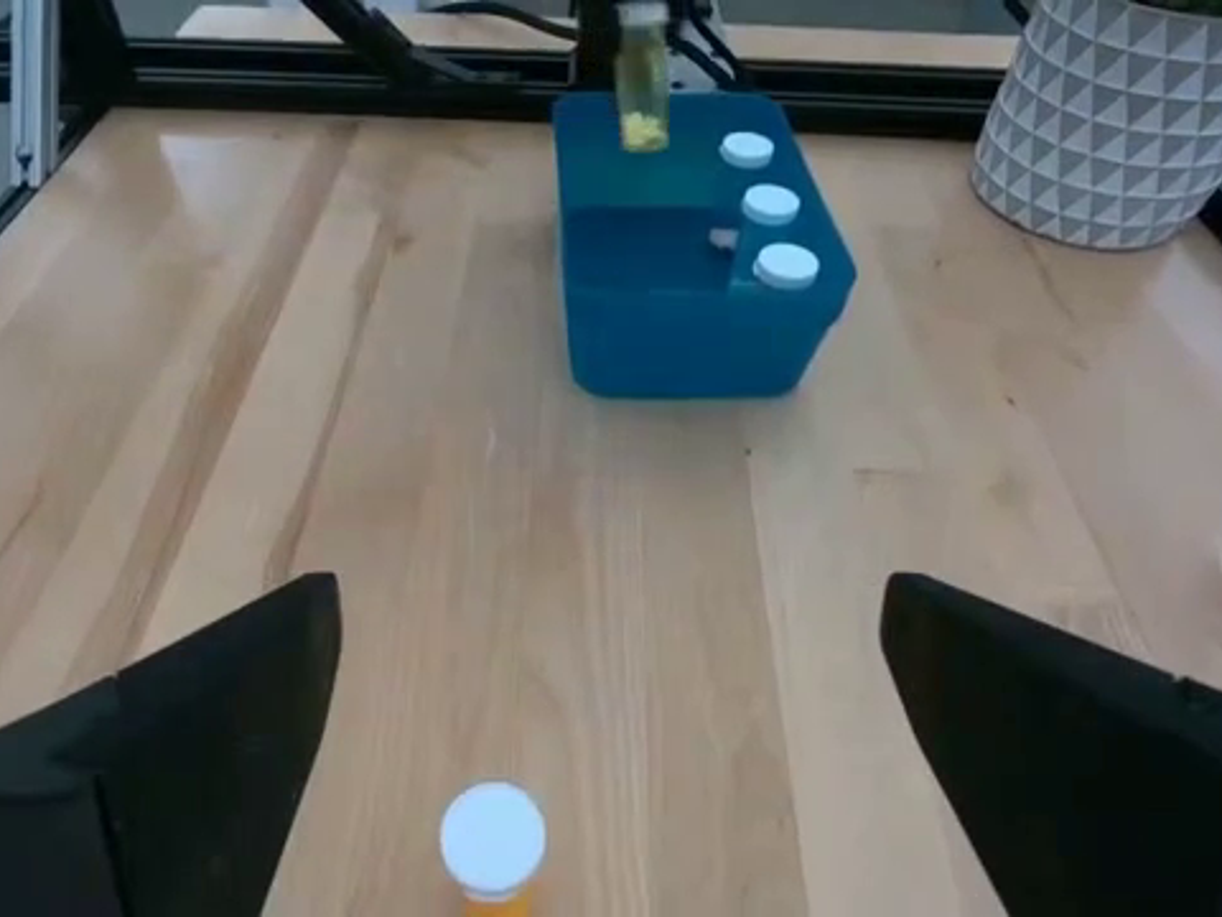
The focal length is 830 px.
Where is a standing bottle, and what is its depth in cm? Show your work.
Position in the image: (492, 841)
Endpoints: (441, 849), (546, 849)
Span in pixels = 546 - 441 = 105 px
Actual span ≈ 2.5 cm
Distance from the camera = focal length · actual span / span in pixels = 830 · 2.5 / 105 = 19.8 cm
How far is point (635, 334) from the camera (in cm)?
35.6
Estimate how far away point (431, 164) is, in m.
0.533
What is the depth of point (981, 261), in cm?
46.9
